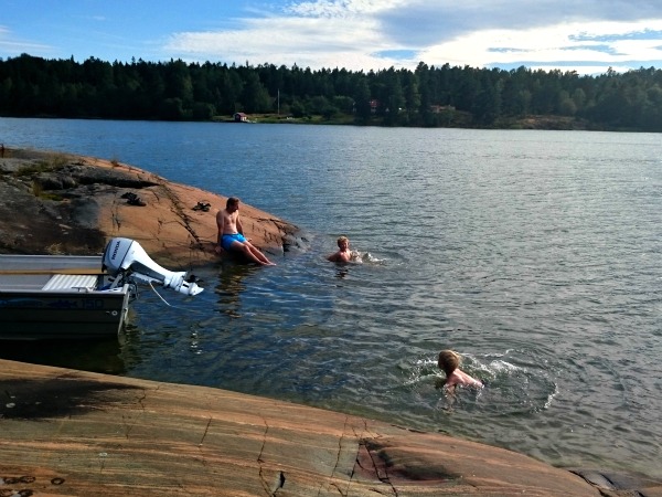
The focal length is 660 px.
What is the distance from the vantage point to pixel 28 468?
224 inches

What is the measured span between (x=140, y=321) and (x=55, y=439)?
6857 millimetres

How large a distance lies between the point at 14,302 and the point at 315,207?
66.5 feet

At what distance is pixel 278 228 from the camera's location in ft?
71.1

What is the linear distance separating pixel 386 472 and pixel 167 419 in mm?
2352

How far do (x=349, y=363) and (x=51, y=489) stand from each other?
6.44 meters

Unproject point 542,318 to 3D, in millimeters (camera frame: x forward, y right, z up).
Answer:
(14297, 4548, -1508)

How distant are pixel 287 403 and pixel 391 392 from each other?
81.1 inches

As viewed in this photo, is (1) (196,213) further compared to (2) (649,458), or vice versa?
(1) (196,213)

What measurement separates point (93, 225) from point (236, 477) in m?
12.4

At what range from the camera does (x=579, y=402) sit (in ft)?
33.0

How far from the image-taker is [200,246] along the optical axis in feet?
59.0

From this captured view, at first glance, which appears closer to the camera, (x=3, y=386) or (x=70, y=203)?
(x=3, y=386)

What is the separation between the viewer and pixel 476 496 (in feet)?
20.0

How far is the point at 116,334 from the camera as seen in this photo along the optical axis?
1172 cm

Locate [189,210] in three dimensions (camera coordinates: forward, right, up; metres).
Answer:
(19.73, -4.21, 1.13)

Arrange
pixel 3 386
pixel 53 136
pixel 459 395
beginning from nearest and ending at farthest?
1. pixel 3 386
2. pixel 459 395
3. pixel 53 136

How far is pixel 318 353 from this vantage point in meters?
11.7

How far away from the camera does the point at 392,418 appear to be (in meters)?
9.39

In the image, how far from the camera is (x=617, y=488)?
7176 mm

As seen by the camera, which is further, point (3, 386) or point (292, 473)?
point (3, 386)

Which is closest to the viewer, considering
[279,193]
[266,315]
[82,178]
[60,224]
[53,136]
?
[266,315]

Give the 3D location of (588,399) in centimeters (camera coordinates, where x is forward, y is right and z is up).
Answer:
(1018, 395, -231)
